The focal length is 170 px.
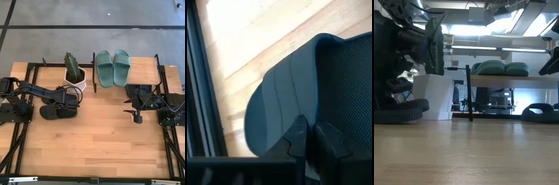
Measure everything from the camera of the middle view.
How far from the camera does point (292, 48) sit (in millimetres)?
179

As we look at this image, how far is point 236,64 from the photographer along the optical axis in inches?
8.81

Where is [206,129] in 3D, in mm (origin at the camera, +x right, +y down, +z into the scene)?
(-97, 49, 225)

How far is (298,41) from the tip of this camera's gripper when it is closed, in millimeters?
100

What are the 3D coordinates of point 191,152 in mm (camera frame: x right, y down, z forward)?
(-117, 80, 225)

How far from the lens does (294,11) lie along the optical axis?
180mm

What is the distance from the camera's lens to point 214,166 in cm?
3.7

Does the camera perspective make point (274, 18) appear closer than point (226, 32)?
Yes

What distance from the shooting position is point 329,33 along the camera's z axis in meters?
0.158

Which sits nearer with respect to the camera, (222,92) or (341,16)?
(341,16)

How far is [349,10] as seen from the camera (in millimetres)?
150

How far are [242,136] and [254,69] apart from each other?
8.6 cm

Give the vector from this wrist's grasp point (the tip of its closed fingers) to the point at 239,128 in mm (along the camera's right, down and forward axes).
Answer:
(-67, 26, 106)

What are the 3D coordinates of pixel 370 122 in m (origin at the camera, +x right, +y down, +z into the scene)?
(0.057, 0.018, 0.100)

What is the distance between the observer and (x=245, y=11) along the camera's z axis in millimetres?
218

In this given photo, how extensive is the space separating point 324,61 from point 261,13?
0.419ft

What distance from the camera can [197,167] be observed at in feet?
0.121

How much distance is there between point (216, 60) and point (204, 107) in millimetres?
68

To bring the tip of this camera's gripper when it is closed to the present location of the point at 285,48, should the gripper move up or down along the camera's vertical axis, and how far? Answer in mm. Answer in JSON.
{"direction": "up", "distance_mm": 69}

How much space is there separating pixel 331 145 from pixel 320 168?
0.011 m

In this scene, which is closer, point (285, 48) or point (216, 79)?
point (285, 48)

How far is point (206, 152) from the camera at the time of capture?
0.716 feet

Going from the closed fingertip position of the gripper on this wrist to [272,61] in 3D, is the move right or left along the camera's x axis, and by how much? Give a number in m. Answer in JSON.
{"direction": "left", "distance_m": 0.024}

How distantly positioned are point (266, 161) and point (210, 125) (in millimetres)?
211

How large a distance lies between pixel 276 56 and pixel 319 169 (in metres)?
0.143

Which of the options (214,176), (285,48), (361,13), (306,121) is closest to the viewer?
(214,176)

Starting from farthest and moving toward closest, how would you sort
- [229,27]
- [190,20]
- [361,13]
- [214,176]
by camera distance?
1. [190,20]
2. [229,27]
3. [361,13]
4. [214,176]
